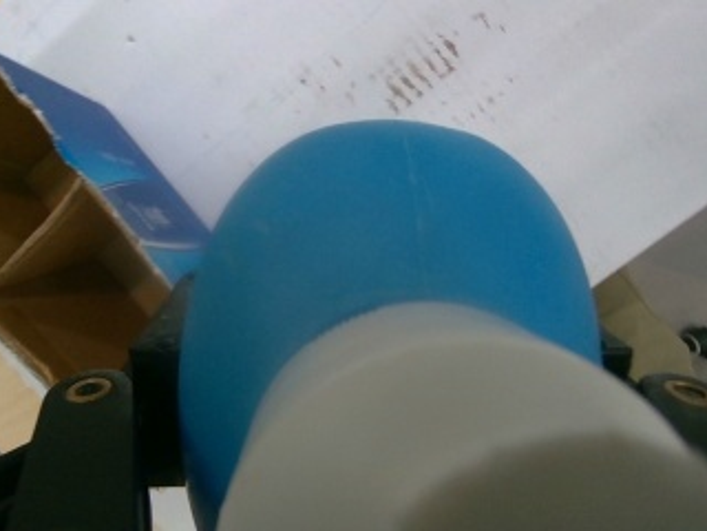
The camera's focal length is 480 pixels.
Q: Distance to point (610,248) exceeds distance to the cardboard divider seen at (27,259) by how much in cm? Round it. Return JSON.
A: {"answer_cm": 18}
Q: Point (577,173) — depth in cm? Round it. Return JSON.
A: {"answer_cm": 44}
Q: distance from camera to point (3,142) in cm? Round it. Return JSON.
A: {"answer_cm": 34}
